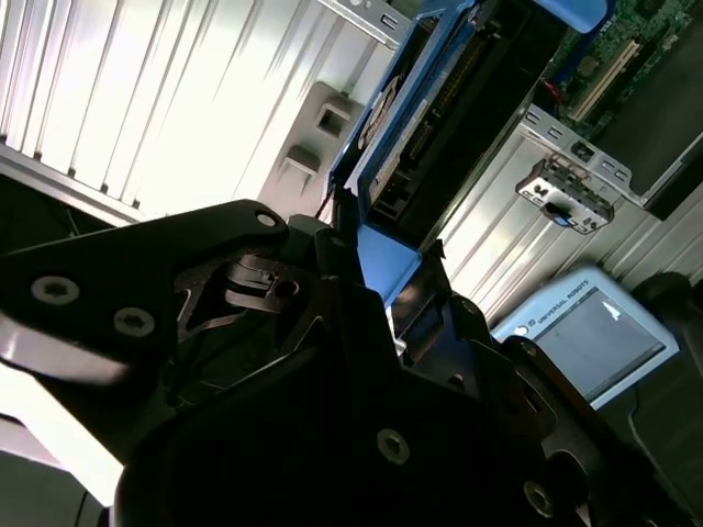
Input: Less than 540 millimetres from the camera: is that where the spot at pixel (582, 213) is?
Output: Yes
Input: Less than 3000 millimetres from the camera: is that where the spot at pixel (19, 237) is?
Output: Yes
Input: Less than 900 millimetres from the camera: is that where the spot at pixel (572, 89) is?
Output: Yes
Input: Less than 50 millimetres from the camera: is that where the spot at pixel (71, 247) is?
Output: No
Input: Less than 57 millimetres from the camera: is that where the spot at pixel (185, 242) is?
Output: No
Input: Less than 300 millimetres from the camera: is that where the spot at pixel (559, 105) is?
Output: No
